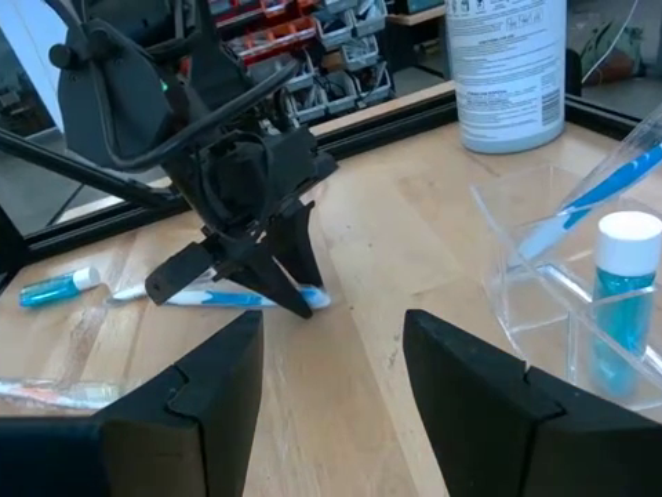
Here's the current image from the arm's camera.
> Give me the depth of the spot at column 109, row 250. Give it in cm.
~55.5 cm
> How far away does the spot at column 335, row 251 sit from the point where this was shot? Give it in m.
~0.417 m
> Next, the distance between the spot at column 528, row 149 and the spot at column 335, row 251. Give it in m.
~0.240 m
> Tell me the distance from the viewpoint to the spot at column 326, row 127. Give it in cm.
~70.9 cm
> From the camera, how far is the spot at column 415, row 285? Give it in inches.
~13.8 in
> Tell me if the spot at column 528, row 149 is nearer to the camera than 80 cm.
yes
